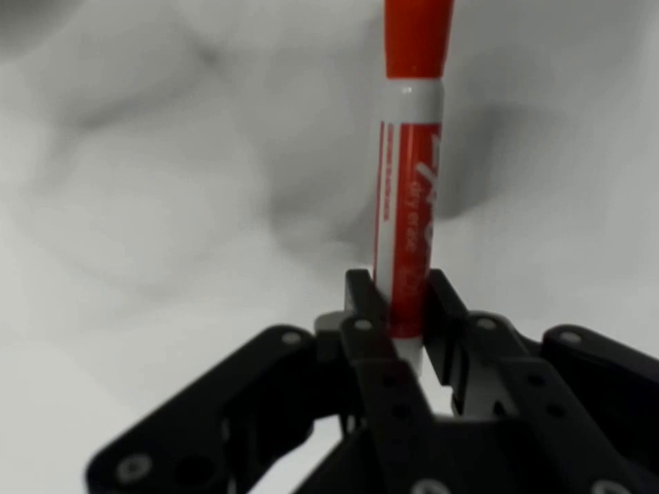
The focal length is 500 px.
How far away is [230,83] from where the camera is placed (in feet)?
0.633

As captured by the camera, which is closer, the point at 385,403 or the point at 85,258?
the point at 385,403

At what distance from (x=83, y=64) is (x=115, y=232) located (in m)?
0.070

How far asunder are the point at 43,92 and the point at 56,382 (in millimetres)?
143

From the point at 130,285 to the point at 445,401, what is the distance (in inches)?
6.18

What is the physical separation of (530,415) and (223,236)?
0.504ft

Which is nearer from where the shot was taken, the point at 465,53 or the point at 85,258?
the point at 465,53

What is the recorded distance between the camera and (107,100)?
0.647ft

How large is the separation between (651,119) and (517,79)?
0.052 meters

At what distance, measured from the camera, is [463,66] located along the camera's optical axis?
188mm

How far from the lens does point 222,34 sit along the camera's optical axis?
0.612 ft

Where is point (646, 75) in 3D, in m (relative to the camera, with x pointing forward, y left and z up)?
(0.188, -0.114, 0.062)

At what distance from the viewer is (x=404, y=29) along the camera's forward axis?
5.39 inches

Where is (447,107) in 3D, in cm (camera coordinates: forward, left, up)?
(19.4, -4.5, 5.3)

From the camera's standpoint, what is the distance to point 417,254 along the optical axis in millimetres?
152

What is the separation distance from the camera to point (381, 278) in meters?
0.157

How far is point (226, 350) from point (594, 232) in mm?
167

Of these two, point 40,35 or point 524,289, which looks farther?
point 524,289

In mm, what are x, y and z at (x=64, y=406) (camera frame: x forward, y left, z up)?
(254, 137, -83)

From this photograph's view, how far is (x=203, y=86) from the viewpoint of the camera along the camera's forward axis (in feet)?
0.636

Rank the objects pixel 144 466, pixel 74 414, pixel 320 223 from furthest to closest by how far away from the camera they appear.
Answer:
1. pixel 74 414
2. pixel 320 223
3. pixel 144 466

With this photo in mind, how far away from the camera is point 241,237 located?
0.216m

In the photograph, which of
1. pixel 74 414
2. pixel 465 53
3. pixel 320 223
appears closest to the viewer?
pixel 465 53
